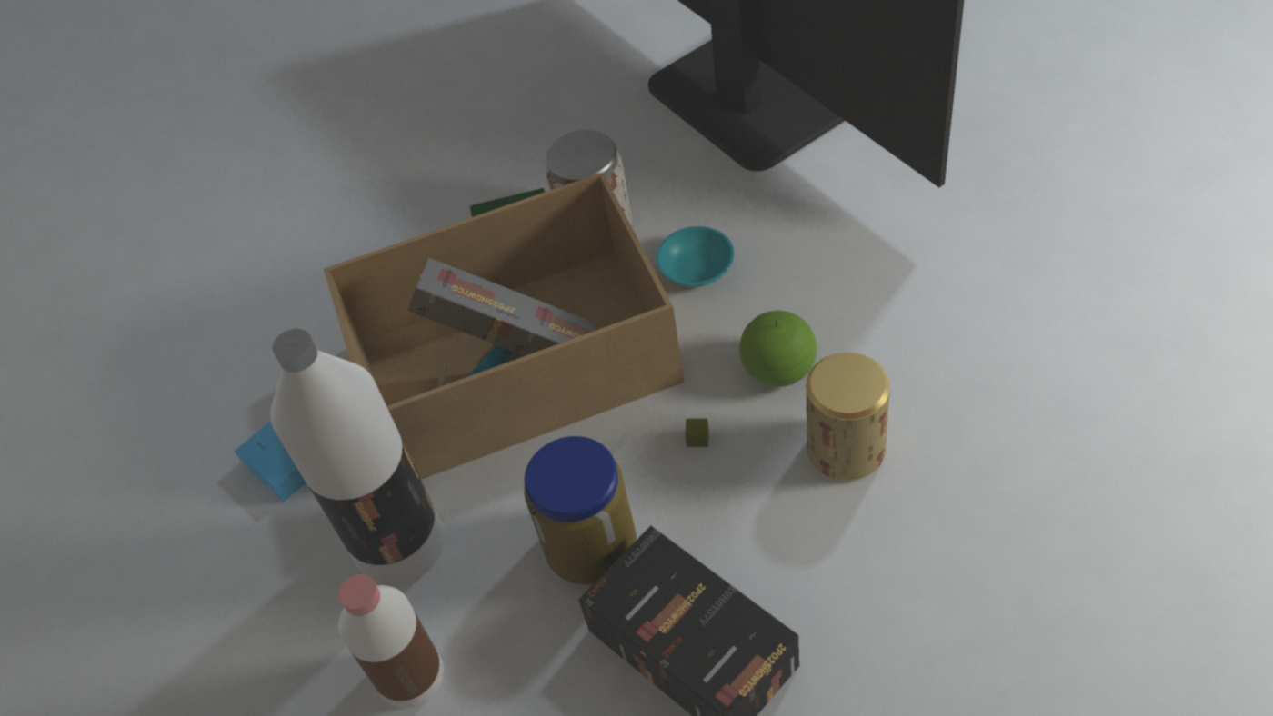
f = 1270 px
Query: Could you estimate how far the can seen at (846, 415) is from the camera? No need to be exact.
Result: The depth is 111 centimetres.
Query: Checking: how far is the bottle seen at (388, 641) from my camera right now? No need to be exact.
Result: I'd say 102 centimetres.
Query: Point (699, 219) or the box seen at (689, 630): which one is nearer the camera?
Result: Should be the box seen at (689, 630).
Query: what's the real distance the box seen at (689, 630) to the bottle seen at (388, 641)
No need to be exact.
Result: Close to 25 centimetres.
